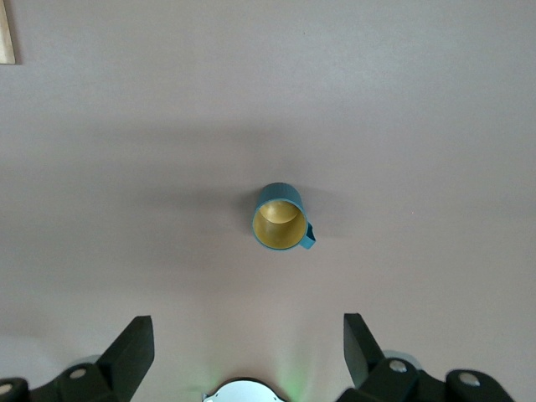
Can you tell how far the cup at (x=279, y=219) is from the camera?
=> 21.9 in.
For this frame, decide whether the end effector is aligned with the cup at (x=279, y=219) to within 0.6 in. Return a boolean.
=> False
